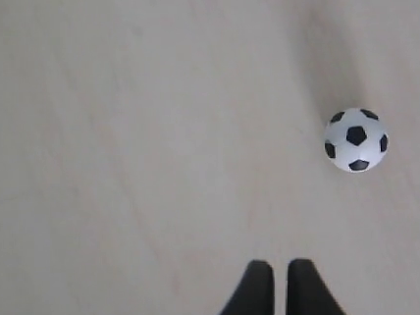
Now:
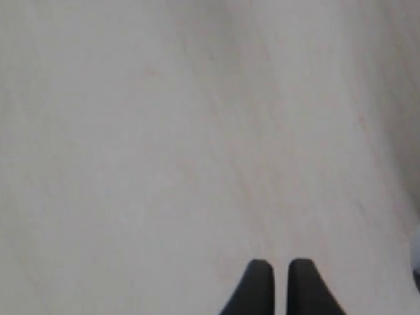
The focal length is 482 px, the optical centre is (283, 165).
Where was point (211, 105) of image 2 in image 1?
[224, 85]
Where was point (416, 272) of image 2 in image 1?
[325, 143]
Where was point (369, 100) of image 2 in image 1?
[301, 78]
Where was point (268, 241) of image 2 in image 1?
[255, 153]
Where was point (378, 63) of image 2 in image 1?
[304, 61]
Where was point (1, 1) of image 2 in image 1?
[117, 39]
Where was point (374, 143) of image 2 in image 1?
[305, 99]
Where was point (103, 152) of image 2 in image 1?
[167, 112]
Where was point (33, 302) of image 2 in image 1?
[123, 201]
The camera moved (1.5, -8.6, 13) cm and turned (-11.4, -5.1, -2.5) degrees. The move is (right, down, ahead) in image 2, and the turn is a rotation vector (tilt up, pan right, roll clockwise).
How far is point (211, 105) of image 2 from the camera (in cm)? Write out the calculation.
Match in image 1: (224, 85)
Lens distortion: small
Corrected for the turn = (224, 85) rotated by (11.4, 5.1, 2.5) degrees = (271, -19)
Parallax in y = -19 - 105 = -124 px
Pixels from centre = -19 - 165 = -184 px
Depth = (focal length × move down - pixels from centre × move ahead) / parallax = (482 × (-8.6) - (-184) × 13) / (-124) = (-4145.2 - (-2392)) / (-124) = -1753.2 / (-124) = 14.1 cm
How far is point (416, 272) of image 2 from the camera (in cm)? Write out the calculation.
Match in image 1: (325, 143)
Lens distortion: small
Corrected for the turn = (325, 143) rotated by (11.4, 5.1, 2.5) degrees = (374, 47)
Parallax in y = 47 - 272 = -225 px
Pixels from centre = 47 - 165 = -118 px
Depth = (focal length × move down - pixels from centre × move ahead) / parallax = (482 × (-8.6) - (-118) × 13) / (-225) = (-4145.2 - (-1534)) / (-225) = -2611.2 / (-225) = 11.6 cm
